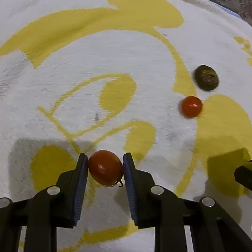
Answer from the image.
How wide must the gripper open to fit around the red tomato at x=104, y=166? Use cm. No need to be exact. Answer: roughly 3 centimeters
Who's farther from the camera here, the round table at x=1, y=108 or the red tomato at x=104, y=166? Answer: The round table is further away.
